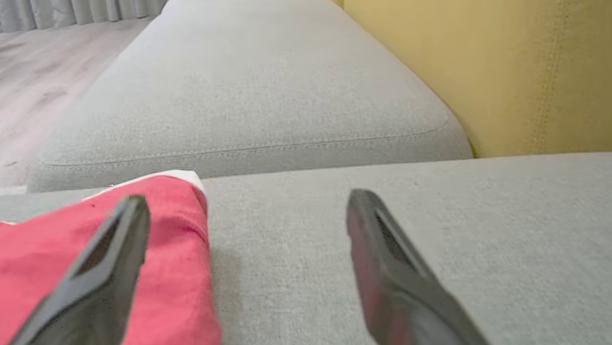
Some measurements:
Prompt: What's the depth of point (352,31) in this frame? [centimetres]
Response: 98.9

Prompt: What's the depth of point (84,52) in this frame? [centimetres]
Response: 263.6

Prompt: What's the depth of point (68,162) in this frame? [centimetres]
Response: 56.4

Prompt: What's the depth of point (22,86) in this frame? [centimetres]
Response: 211.0

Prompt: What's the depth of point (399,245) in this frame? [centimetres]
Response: 9.7

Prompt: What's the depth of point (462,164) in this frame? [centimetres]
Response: 43.7

